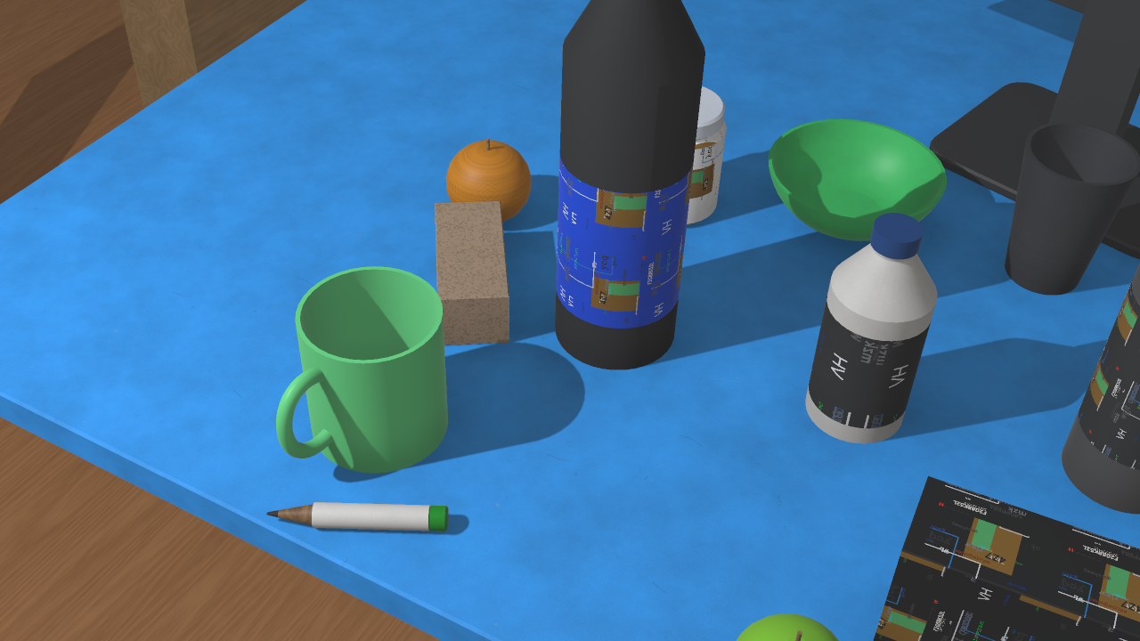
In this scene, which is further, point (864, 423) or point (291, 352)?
point (291, 352)

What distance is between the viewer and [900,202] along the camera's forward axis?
3.509 feet

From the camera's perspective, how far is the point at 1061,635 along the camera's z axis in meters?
0.67

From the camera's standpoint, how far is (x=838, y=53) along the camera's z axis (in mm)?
1264

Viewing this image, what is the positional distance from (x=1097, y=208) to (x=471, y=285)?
1.480ft

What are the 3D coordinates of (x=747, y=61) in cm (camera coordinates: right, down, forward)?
(17.0, -24.7, 124.8)

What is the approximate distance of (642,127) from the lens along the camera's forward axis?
79.1 cm

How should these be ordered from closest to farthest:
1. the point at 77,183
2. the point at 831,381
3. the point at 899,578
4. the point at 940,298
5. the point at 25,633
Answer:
the point at 899,578 < the point at 831,381 < the point at 940,298 < the point at 77,183 < the point at 25,633

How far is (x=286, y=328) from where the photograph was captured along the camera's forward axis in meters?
0.95

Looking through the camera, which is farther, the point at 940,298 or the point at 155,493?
the point at 940,298

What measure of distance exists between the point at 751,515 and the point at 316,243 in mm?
413

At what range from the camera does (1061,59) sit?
1.27 m

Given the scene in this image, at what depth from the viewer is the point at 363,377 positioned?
0.79 m

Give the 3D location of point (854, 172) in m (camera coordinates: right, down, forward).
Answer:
(0.239, -0.125, 1.097)

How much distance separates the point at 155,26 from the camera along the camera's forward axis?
199.1 centimetres

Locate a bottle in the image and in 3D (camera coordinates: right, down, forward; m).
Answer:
(872, 335), at (0.189, 0.009, 0.816)

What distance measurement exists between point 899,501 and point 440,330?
0.32m

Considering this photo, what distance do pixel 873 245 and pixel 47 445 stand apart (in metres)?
1.36

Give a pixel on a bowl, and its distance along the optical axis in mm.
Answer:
(853, 175), 1097 mm
